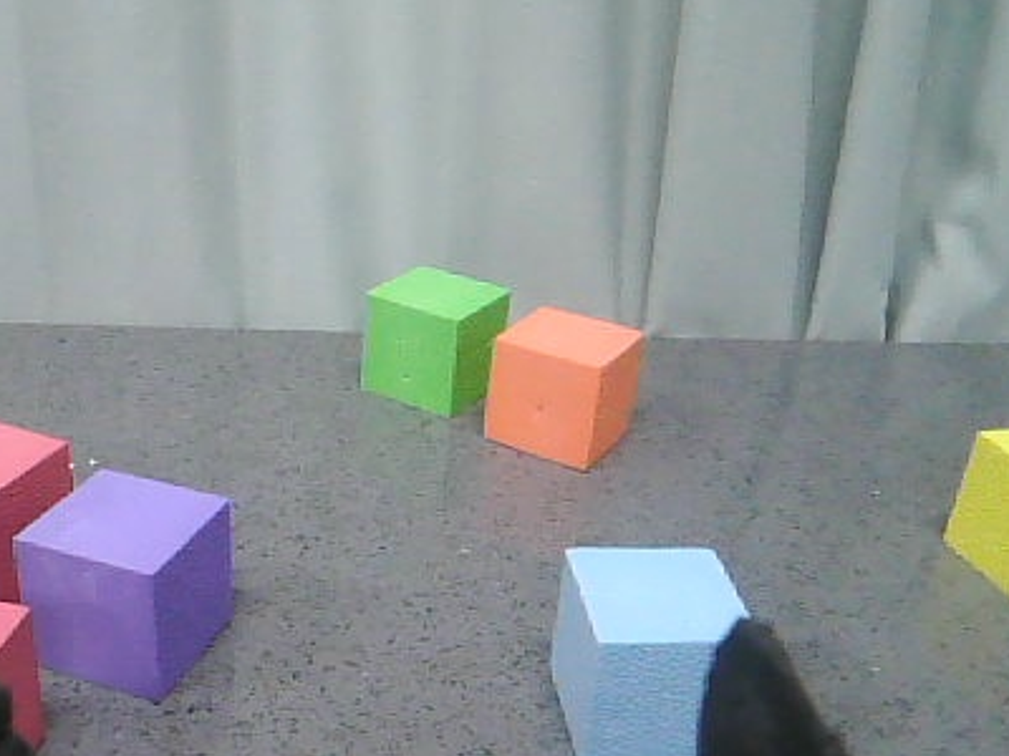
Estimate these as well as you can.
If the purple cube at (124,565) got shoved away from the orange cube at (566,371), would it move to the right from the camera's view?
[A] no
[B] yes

A

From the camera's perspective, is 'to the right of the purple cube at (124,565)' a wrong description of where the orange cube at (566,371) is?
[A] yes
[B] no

B

